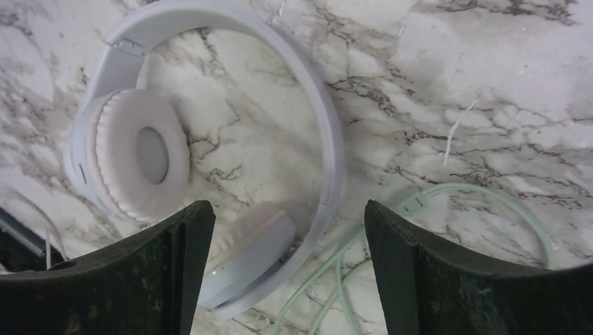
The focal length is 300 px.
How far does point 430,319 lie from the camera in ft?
0.248

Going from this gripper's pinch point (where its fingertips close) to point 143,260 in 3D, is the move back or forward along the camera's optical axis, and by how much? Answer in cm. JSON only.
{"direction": "back", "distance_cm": 6.5}

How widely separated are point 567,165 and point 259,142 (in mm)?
183

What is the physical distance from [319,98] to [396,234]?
99 mm

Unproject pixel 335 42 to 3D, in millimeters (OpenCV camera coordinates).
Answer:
(23, -77, 184)

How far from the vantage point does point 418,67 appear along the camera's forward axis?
0.564ft

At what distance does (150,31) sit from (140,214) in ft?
0.410

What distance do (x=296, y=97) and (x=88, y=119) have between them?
12.6 cm

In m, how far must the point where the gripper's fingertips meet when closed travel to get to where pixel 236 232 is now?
0.044

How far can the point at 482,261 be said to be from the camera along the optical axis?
0.075 m

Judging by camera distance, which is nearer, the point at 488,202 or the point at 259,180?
the point at 488,202

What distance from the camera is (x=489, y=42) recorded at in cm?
15.7

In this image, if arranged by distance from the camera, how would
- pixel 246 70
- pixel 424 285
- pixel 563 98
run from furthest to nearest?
1. pixel 246 70
2. pixel 563 98
3. pixel 424 285

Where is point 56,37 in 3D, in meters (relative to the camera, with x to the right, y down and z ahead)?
(-0.211, -0.115, 0.261)

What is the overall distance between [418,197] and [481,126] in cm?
5.4

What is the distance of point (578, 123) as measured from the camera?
6.04 inches

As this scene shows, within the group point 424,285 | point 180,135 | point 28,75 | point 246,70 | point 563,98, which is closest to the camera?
point 424,285

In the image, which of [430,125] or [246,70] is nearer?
[430,125]

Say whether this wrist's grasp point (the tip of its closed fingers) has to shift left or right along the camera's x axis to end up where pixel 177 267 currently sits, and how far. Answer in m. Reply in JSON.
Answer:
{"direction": "left", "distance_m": 0.037}

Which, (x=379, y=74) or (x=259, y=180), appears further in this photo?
(x=259, y=180)

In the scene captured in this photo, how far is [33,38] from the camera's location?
271 millimetres

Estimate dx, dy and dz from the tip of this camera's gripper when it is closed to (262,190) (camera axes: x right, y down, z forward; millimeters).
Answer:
(-22, -3, 80)

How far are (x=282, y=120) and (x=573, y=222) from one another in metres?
0.180

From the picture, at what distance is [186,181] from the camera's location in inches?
9.48

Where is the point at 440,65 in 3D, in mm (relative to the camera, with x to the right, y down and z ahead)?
(80, -58, 168)

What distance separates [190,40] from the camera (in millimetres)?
217

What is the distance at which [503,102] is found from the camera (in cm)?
16.2
